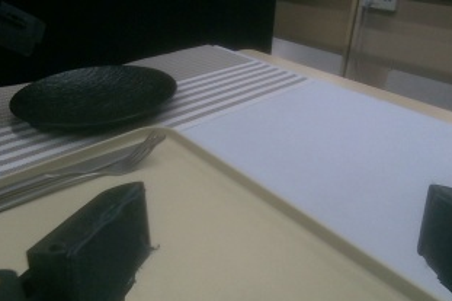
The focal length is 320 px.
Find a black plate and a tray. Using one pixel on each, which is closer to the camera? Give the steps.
Black plate: pixel (105, 96), depth: about 45.4 cm
Tray: pixel (255, 281), depth: about 22.3 cm
Depths: 22.3 < 45.4
Closer to the camera: tray
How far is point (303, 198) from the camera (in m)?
0.297
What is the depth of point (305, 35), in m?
1.699
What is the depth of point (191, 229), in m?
0.260
